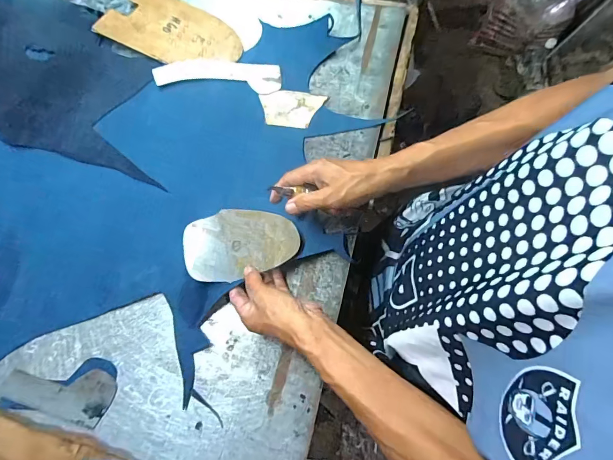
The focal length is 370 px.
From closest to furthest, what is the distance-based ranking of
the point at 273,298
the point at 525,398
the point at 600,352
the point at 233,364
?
the point at 600,352 → the point at 525,398 → the point at 273,298 → the point at 233,364

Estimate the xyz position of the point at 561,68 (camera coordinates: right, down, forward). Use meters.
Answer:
(1.079, -0.688, 1.584)

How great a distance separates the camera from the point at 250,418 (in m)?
0.462

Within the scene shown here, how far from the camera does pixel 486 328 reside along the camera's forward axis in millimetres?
280

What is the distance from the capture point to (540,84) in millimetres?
1634

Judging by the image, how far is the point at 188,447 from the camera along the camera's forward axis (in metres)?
0.453

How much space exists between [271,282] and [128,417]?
243 millimetres

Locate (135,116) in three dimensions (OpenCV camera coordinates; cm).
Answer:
(-27.8, -18.4, 58.9)

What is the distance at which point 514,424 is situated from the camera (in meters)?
0.258

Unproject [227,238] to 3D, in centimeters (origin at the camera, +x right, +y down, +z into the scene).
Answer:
(-10.6, 1.1, 49.2)

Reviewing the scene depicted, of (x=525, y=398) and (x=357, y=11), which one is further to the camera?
(x=357, y=11)

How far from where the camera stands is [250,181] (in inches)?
22.19

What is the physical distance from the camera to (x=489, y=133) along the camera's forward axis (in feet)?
1.311

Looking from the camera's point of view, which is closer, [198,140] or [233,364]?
[233,364]

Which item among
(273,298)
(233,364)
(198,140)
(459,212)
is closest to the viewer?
(459,212)

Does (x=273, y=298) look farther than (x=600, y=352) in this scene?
Yes

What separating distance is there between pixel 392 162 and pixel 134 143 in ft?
1.323

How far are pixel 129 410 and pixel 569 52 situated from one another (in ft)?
6.372

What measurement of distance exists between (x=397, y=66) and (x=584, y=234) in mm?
467

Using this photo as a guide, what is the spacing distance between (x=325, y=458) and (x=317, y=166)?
1.145 metres

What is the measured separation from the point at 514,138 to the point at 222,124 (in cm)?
40.8

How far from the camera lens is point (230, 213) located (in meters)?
0.495

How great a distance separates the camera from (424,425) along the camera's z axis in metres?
0.347
